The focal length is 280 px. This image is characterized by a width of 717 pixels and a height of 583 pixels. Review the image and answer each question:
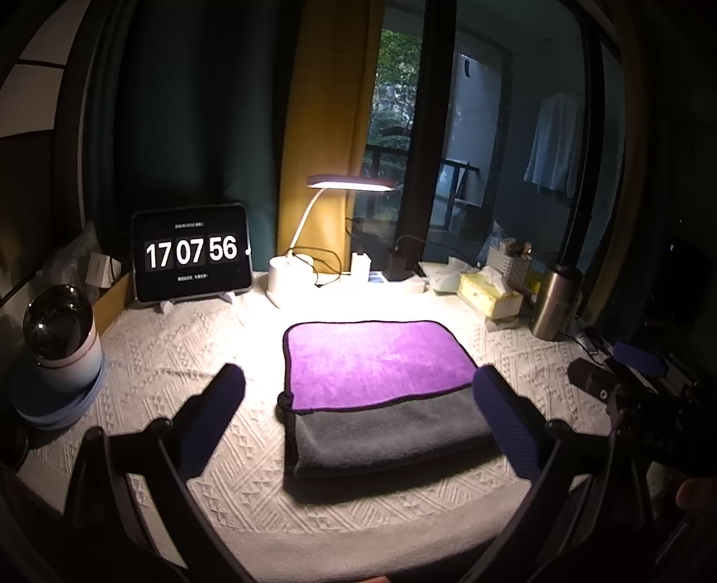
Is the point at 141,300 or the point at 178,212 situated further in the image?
the point at 178,212

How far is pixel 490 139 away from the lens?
1981mm

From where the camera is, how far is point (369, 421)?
0.987ft

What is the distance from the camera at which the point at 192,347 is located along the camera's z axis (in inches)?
14.53

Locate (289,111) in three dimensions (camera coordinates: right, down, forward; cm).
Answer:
(-12.6, -33.7, 43.3)

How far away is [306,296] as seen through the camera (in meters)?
0.562

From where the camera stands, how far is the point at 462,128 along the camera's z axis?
2225 millimetres

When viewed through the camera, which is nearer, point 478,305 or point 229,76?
point 229,76

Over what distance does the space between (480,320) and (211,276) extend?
57.0cm

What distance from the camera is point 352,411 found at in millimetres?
315

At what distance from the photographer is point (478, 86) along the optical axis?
186.0 cm

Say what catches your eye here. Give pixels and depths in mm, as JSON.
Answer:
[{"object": "folded towel", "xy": [381, 372], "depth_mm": 387}, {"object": "lit desk lamp", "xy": [350, 182], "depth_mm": 366}, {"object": "tablet clock", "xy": [192, 254], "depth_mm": 469}, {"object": "white textured tablecloth", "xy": [179, 359], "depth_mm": 341}]

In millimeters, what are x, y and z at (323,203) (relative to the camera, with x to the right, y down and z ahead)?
(-66, -174, 532)

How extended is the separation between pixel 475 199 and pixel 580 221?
1.522 m

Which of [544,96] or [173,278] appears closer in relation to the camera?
[173,278]

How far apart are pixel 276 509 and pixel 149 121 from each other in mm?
668

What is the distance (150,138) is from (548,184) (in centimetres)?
218.4

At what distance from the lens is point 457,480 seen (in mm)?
237
